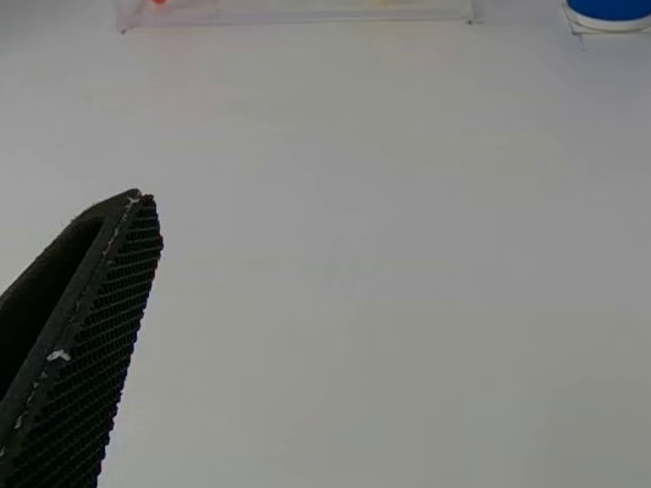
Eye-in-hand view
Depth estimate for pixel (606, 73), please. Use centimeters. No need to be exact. 45
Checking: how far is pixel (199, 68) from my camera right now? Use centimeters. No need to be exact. 48
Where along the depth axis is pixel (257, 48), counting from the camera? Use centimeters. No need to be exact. 50
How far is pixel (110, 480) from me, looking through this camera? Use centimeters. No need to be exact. 26
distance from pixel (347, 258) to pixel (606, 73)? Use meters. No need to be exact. 0.22
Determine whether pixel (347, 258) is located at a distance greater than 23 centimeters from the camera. yes
